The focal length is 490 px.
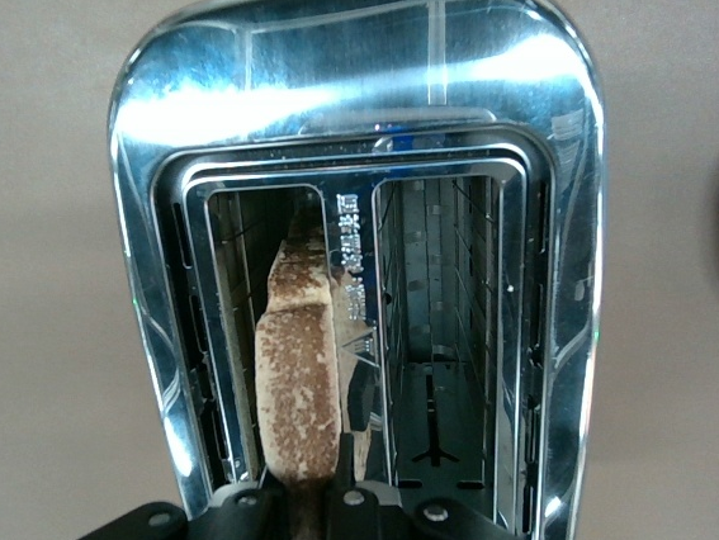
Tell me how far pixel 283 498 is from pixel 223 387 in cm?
5.4

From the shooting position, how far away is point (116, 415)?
0.40m

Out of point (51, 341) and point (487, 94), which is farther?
point (51, 341)

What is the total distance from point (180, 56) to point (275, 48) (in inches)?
1.11

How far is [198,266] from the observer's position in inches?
6.30

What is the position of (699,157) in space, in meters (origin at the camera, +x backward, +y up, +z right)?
(-0.305, 0.069, 0.208)

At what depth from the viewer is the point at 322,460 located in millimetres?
125

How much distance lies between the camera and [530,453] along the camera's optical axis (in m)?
0.17

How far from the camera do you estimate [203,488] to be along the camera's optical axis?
0.597ft

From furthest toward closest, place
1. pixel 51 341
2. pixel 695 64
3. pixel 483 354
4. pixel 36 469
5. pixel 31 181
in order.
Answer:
pixel 36 469 → pixel 51 341 → pixel 31 181 → pixel 695 64 → pixel 483 354

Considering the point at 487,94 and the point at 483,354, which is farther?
the point at 483,354

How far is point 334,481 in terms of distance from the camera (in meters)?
0.13

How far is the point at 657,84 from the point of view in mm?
296

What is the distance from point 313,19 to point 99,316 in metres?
0.32

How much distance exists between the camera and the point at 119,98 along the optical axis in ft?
0.47

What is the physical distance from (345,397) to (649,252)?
257 mm

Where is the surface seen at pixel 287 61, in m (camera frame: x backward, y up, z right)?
(-0.135, 0.057, -0.020)

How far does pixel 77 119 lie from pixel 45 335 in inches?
6.88

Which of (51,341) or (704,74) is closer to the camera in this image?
(704,74)

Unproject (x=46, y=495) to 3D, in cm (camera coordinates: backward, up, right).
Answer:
(-43.5, -20.6, -28.7)

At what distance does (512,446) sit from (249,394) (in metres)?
0.09

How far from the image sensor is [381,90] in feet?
0.44

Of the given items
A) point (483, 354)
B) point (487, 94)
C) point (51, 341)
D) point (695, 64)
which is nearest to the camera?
point (487, 94)
